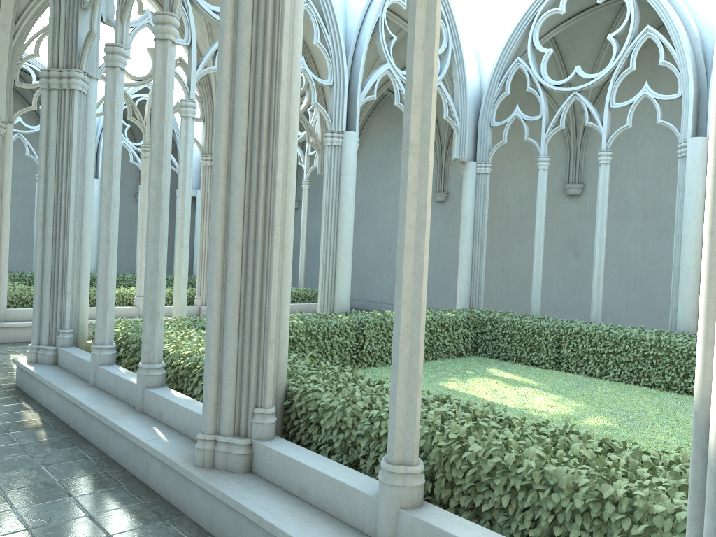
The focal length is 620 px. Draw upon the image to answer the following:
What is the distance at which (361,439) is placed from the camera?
4210 mm

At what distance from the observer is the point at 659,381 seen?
944cm

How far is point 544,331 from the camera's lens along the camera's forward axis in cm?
1095

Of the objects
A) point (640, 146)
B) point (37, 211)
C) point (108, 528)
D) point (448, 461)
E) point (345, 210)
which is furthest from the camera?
point (640, 146)

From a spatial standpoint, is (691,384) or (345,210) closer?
(691,384)

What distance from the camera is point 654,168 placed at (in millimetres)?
14817

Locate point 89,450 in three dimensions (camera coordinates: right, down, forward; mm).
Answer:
(-2470, 1673, 5696)

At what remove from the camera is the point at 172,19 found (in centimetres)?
572

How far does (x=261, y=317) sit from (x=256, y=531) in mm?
1398

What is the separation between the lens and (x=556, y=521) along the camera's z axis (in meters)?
3.11

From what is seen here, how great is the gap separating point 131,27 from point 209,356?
598 cm

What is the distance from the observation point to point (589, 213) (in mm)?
16036

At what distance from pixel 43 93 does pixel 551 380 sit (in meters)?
8.40

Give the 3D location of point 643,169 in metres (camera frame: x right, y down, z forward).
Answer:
(6.91, -2.39, 15.00)

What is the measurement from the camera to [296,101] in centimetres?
465

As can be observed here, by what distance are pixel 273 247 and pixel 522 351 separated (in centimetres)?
822

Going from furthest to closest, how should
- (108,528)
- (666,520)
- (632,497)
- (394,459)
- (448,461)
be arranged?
(108,528) > (448,461) > (394,459) > (632,497) > (666,520)

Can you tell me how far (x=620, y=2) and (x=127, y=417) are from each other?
12.9 metres

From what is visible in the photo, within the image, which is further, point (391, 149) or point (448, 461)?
point (391, 149)

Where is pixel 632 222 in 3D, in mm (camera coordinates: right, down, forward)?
(6719, -1138, 15181)

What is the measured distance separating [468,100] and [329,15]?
13.6 feet

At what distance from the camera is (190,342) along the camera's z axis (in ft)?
21.3

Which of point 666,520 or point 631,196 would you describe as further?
point 631,196
